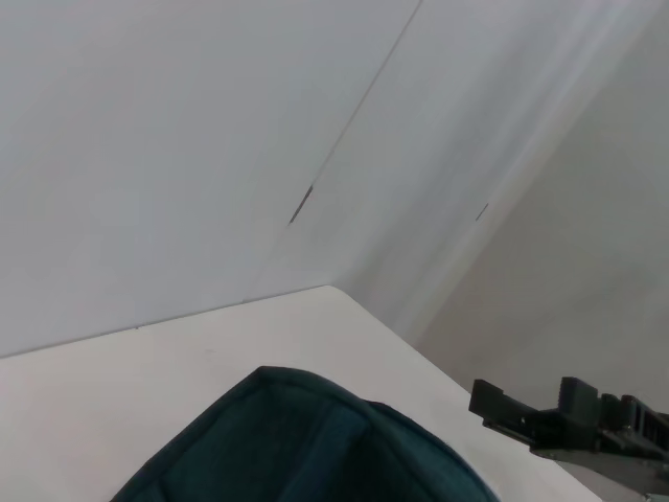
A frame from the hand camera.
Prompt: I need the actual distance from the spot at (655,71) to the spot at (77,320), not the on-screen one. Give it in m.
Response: approximately 1.54 m

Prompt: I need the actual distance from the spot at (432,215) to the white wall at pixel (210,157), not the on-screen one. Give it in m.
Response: approximately 0.64 m

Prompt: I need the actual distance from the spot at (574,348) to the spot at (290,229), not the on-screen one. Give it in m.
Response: approximately 1.31 m

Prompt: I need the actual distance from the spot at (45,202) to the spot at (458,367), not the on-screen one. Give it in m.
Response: approximately 1.60 m

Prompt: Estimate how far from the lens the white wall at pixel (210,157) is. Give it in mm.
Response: approximately 460 mm

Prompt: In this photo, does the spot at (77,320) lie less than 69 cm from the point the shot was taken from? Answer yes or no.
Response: yes

